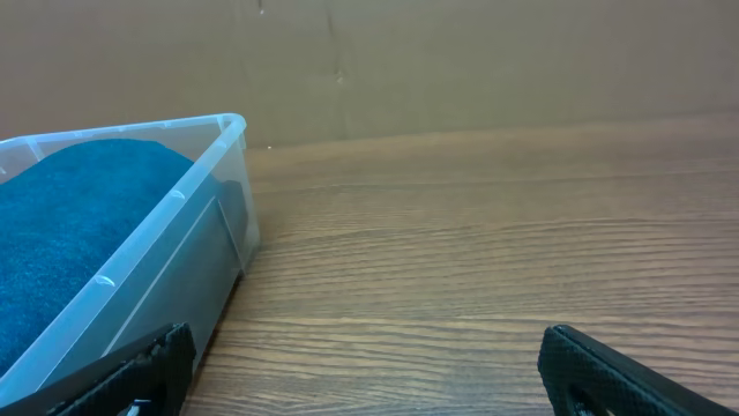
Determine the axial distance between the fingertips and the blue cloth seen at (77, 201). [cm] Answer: about 16.9 cm
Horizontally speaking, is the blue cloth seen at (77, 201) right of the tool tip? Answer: no
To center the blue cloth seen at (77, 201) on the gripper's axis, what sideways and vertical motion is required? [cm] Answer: left: 20.7 cm, down: 3.6 cm
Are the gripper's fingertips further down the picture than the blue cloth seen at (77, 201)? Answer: yes
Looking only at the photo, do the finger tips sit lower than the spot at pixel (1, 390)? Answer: no
